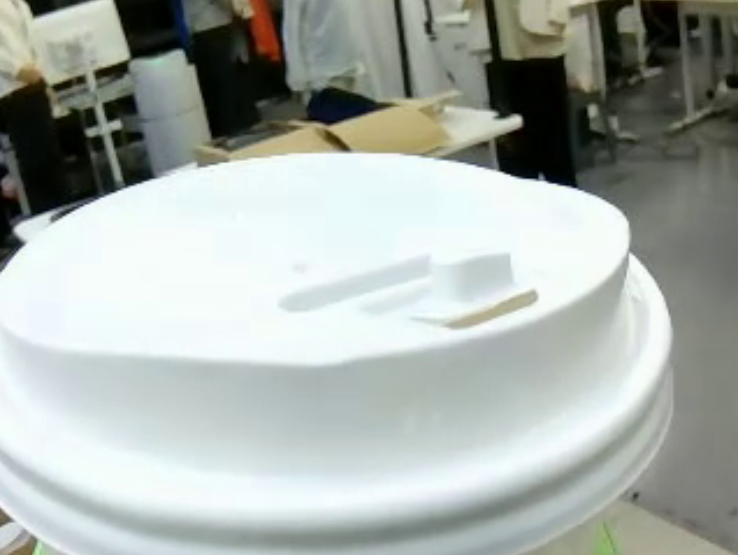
How far back from the lens is the spot at pixel (212, 54)? Report lengths in m. Answer in JSON.
=> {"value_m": 5.41}
Find the distance between the spot at pixel (681, 507) and the spot at pixel (10, 94). Report lengths in m. Answer in JSON.
=> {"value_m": 3.50}
I want to know how far the spot at pixel (681, 507) is from the camera. Report lengths in m. Answer in JSON.
=> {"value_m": 1.97}
Compared with the spot at pixel (228, 17), is the spot at pixel (1, 40) farther from the camera? Answer in JSON.
=> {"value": false}
How far away does the spot at pixel (688, 238) sit from the point where this was shot? Report lengths in m. Answer in JSON.
=> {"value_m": 3.43}
Quick one: depth of the spot at pixel (140, 87)? Report lengths in m. Answer in JSON.
=> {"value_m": 4.66}
What's the depth of the spot at pixel (10, 94) in this frame? Report lengths in m. Answer in JSON.
=> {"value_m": 3.85}
